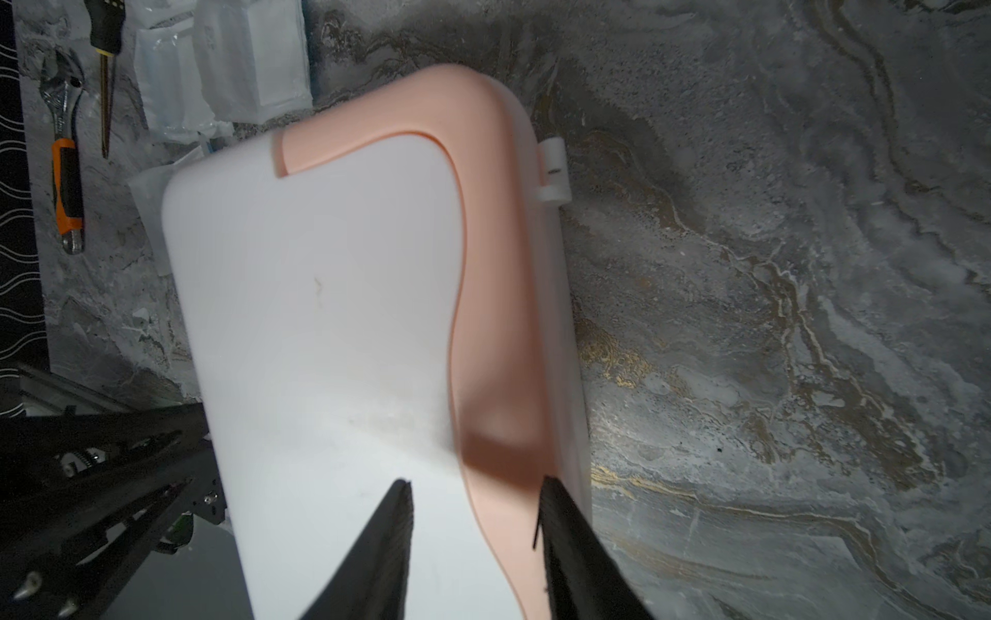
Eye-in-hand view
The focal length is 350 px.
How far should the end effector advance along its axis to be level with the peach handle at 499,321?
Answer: About 1.1 in
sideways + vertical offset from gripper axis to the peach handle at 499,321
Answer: 0.2 in right / 1.4 in up
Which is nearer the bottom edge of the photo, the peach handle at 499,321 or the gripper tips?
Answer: The gripper tips
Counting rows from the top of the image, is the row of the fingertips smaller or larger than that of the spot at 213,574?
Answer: Smaller
